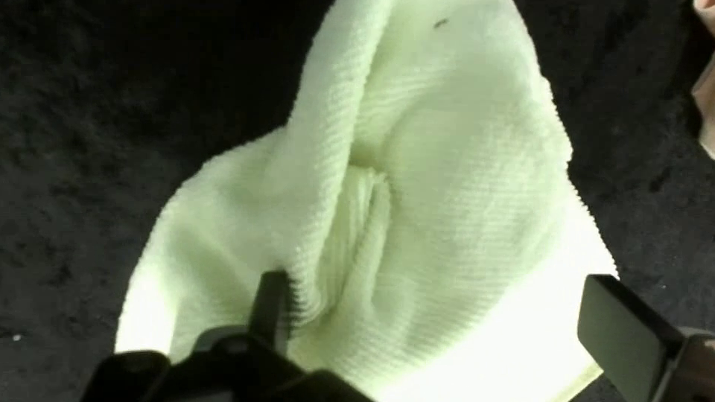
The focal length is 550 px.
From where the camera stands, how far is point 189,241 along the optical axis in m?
0.150

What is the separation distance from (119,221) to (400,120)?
104 mm

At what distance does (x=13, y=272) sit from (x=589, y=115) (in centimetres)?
21.8

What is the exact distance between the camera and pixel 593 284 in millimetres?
155

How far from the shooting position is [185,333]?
14.6 cm

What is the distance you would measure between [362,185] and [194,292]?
55mm

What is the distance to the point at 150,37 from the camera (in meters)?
0.171

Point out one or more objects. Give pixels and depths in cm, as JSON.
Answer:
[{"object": "dark fleck", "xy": [441, 22], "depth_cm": 14.9}, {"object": "green cloth", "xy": [443, 190], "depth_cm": 14.8}]

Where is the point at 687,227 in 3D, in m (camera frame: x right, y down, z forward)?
(0.142, 0.012, 0.243)

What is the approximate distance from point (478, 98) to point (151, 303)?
10.6 cm

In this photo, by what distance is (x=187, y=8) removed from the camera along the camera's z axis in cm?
17.1

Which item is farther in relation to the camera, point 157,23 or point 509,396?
point 509,396

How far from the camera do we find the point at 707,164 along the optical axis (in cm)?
23.7

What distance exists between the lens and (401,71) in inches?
5.90

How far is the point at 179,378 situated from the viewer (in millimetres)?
108

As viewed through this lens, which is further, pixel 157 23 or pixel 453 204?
pixel 157 23

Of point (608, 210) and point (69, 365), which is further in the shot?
point (608, 210)

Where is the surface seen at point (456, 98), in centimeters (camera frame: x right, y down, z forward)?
(2.6, -2.7, 14.9)
